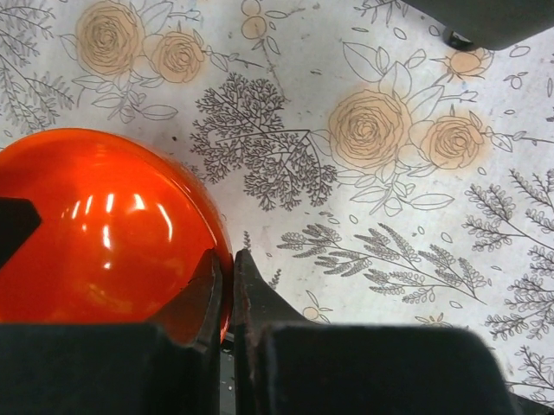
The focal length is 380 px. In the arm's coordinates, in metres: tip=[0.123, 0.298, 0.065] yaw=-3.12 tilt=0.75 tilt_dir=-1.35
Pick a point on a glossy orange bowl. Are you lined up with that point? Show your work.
Glossy orange bowl: pixel (106, 259)
Where the gripper would land if lowered straight down: (250, 229)
Gap right in the image ≈ -0.057 m
Gap up in the image ≈ -0.006 m
Image right, in the arm's axes = (cos(yaw), sin(yaw)) = (cos(-3.12), sin(-3.12)) = (-1.000, -0.022)
Image up, in the arm's axes = (-sin(yaw), cos(yaw)) = (0.022, -1.000)
Move = gap right · image right + gap up · image up = -0.057 · (-1.000, -0.022) + (-0.006) · (0.022, -1.000) = (0.057, 0.007) m
New position = tip + move = (0.123, 0.298) + (0.057, 0.007) = (0.180, 0.305) m
Length of the move = √(0.057² + 0.007²) = 0.057 m
Lined up (within 0.02 m)? 0.057 ≥ 0.02, so no
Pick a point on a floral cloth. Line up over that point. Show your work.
Floral cloth: pixel (387, 150)
Where the gripper would land if lowered straight down: (250, 229)
Gap right in the image ≈ 0.070 m
Gap up in the image ≈ 0.042 m
Image right, in the arm's axes = (cos(yaw), sin(yaw)) = (cos(-3.12), sin(-3.12)) = (-1.000, -0.022)
Image up, in the arm's axes = (-sin(yaw), cos(yaw)) = (0.022, -1.000)
Move = gap right · image right + gap up · image up = 0.070 · (-1.000, -0.022) + 0.042 · (0.022, -1.000) = (-0.069, -0.044) m
New position = tip + move = (0.123, 0.298) + (-0.069, -0.044) = (0.054, 0.254) m
Length of the move = √((-0.069)² + (-0.044)²) = 0.082 m
Lined up already (within 0.02 m)? 0.082 ≥ 0.02, so no
